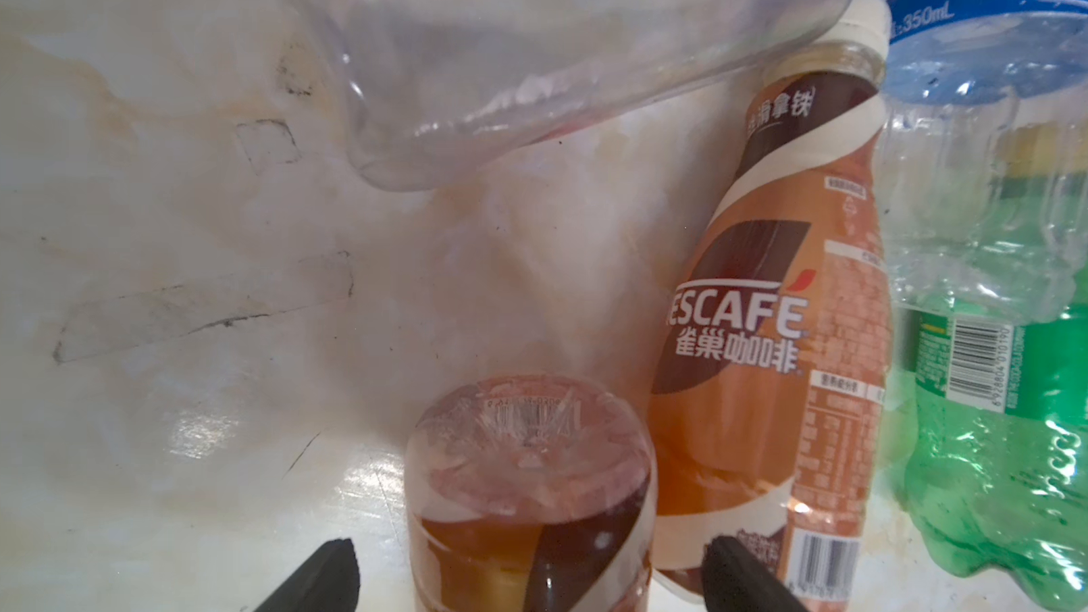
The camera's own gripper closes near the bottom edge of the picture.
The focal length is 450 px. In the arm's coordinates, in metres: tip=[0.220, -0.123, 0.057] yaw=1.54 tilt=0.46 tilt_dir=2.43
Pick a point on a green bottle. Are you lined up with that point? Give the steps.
Green bottle: at (1034, 400)
Where the gripper would land: (522, 571)
Gap right in the picture ≈ 0.186 m
Gap up in the picture ≈ 0.014 m
Picture right, in the arm's axes = (cos(yaw), sin(yaw)) = (cos(1.54), sin(1.54)) = (0.031, 1.000)
Picture up, in the arm's axes = (-sin(yaw), cos(yaw)) = (-1.000, 0.031)
Move = gap right × picture right + gap up × picture up = 0.186 × (0.031, 1.000) + 0.014 × (-1.000, 0.031) = (-0.008, 0.186) m
Target = tip + move = (0.220, -0.123) + (-0.008, 0.186) = (0.212, 0.063) m
Distance to move = √((-0.008)² + 0.186²) = 0.186 m
Lined up (within 0.02 m)? 0.186 ≥ 0.02, so no
